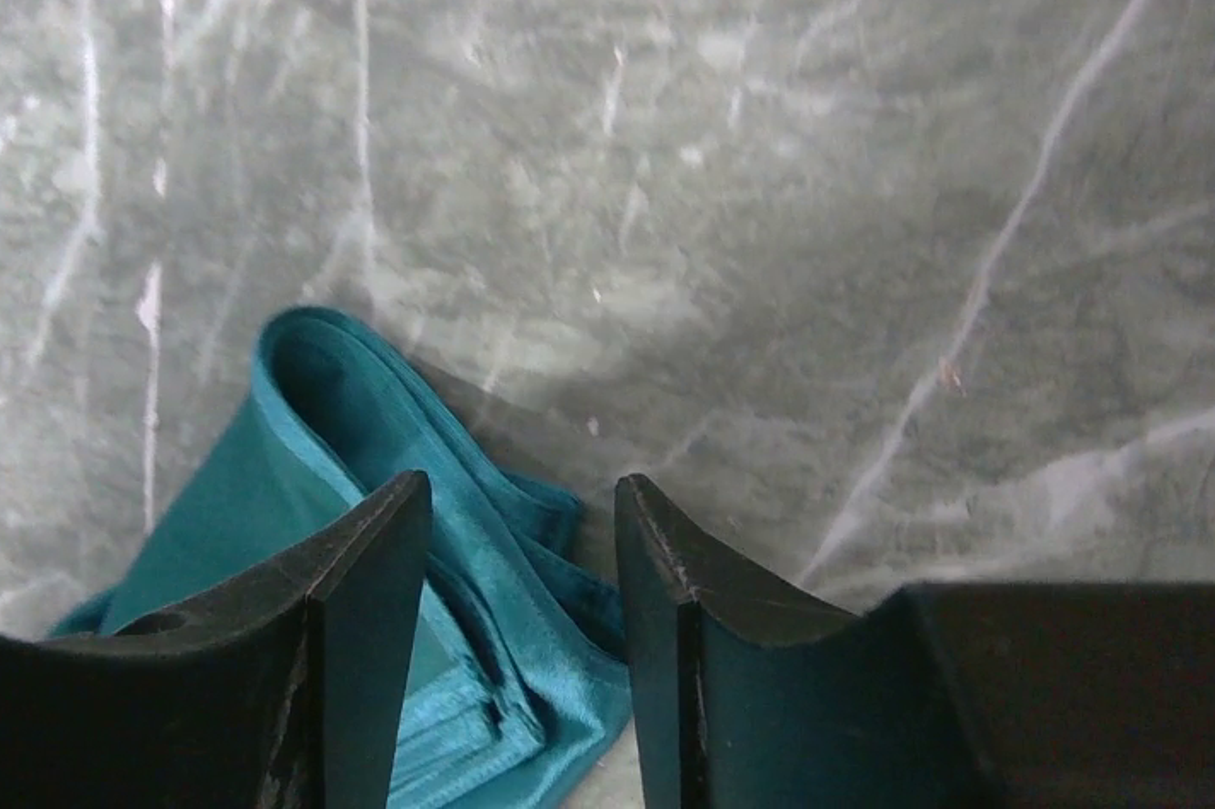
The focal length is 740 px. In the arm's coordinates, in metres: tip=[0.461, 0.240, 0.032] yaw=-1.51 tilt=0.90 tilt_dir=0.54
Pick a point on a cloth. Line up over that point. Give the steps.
Cloth: at (514, 707)
Spot straight below the gripper: (560, 474)
Gap right in the image ≈ -0.007 m
Gap up in the image ≈ -0.052 m
Image right, in the arm's axes = (cos(yaw), sin(yaw)) = (cos(-1.51), sin(-1.51)) = (0.061, -0.998)
Image up, in the arm's axes = (-sin(yaw), cos(yaw)) = (0.998, 0.061)
Move = gap right · image right + gap up · image up = -0.007 · (0.061, -0.998) + (-0.052) · (0.998, 0.061) = (-0.052, 0.004) m
Goal = tip + move = (0.461, 0.240) + (-0.052, 0.004) = (0.409, 0.244) m
Length of the move = √((-0.052)² + 0.004²) = 0.052 m
Lined up already (within 0.02 m)? 0.052 ≥ 0.02, so no
